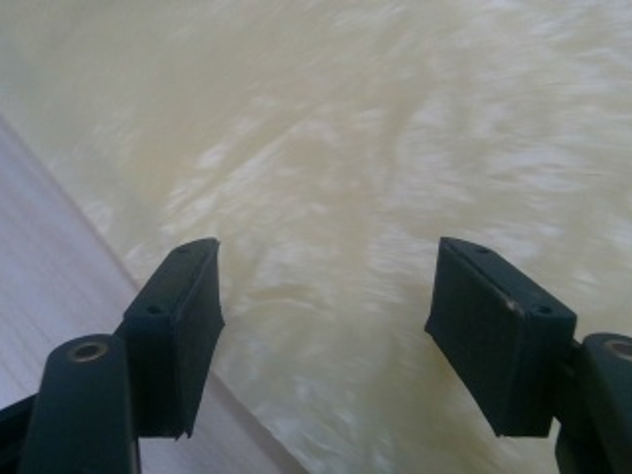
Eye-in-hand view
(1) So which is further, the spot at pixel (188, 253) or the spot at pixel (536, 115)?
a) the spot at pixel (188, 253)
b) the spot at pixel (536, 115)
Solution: b
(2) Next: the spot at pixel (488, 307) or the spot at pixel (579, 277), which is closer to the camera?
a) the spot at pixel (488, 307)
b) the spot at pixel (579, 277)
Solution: a
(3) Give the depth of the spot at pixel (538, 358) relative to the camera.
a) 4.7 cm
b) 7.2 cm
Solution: b
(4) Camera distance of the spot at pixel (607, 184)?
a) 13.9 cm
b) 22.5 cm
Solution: a
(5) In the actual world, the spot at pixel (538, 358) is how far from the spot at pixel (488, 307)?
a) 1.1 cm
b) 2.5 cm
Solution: a
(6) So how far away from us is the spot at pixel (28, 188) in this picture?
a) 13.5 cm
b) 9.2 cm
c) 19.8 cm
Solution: a
